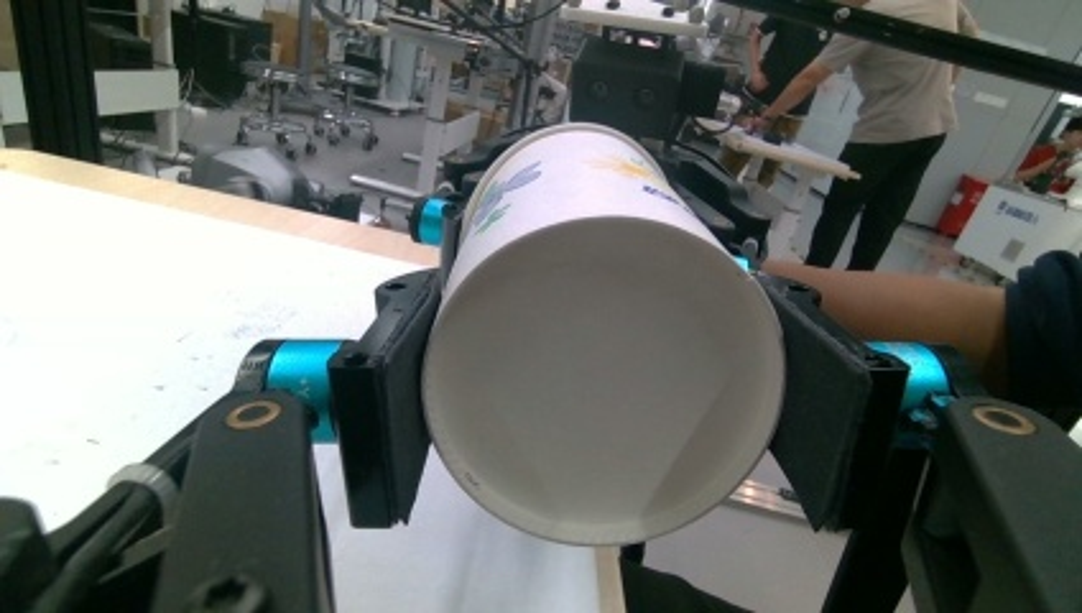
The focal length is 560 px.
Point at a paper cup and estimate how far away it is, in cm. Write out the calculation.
Pixel: (606, 363)
Edges: (447, 465), (715, 240)
Apparent span = sqrt((715 - 447)**2 + (465 - 240)**2) = 350 px
Physical span ~ 5.2 cm
Depth = focal length * physical span / apparent span = 560 * 5.2 / 350 = 8.3 cm
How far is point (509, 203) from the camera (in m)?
0.098
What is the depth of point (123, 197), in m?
0.489
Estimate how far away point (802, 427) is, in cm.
8.4
